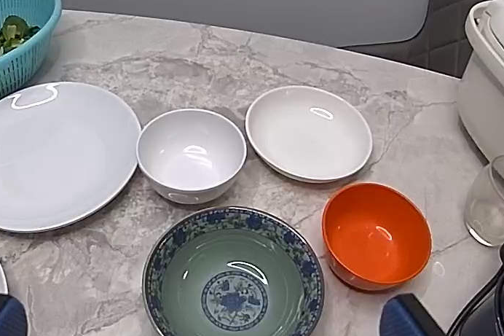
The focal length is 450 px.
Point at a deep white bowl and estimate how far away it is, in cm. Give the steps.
Location: (190, 151)
Edge pixels: (137, 156), (245, 156)
Span in the image = 245 - 137 = 108 px
Real span ≈ 11.7 cm
Depth = focal length · real span / span in the image = 450 · 11.7 / 108 = 48.8 cm
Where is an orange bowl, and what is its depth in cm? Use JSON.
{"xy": [376, 234], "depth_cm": 43.6}
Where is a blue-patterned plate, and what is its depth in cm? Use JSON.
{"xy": [234, 286], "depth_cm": 40.2}
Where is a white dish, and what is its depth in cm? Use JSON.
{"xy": [48, 155], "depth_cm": 50.8}
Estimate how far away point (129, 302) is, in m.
0.399
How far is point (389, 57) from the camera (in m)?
1.050
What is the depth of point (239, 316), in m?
0.384
